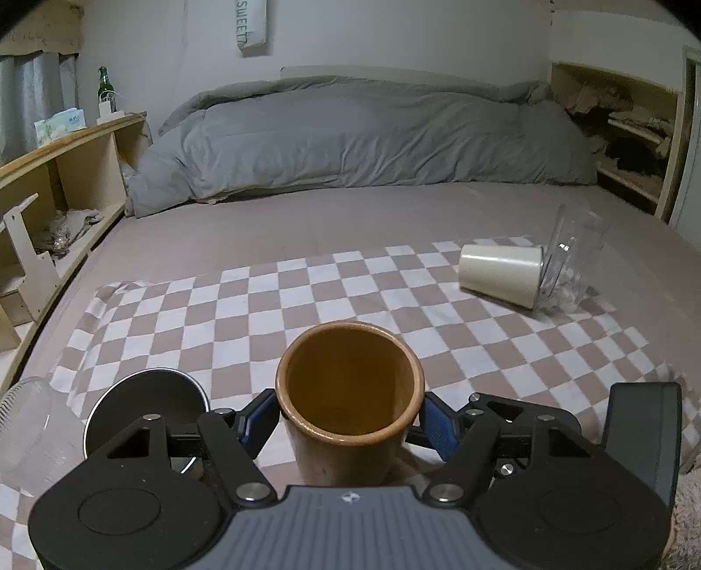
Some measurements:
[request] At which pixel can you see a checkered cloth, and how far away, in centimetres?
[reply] (307, 298), 39.8cm
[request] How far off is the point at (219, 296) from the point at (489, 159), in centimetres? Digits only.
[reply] 106.9
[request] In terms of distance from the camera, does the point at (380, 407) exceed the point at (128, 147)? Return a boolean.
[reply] False
